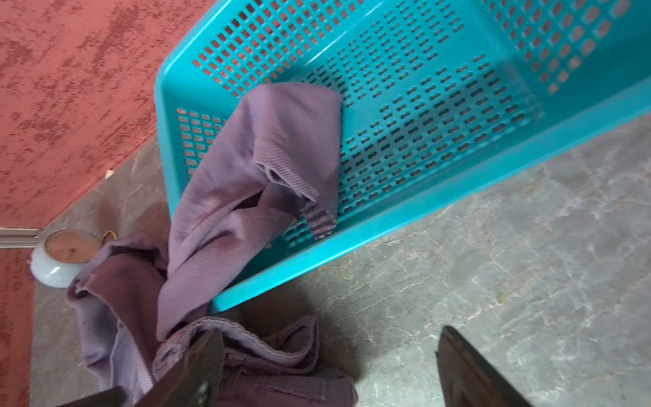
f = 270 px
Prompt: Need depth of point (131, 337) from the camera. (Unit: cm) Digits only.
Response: 29.7

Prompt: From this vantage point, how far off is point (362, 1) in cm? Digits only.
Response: 28.7

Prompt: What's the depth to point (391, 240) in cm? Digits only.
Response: 26.4

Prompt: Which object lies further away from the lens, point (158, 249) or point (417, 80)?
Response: point (158, 249)

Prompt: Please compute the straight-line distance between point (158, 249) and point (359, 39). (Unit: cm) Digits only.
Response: 37.7

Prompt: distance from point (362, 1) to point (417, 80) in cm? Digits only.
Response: 10.8

